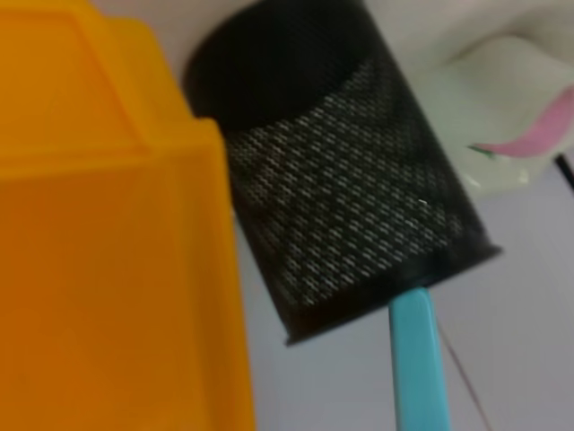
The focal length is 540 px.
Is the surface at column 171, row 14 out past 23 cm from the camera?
No.
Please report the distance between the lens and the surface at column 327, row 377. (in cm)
38.6 cm.
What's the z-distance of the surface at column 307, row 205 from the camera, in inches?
6.8 in.
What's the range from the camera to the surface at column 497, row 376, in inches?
19.0 in.
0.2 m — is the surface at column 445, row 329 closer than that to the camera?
No.
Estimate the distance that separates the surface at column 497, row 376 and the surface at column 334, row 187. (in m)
0.385 m.
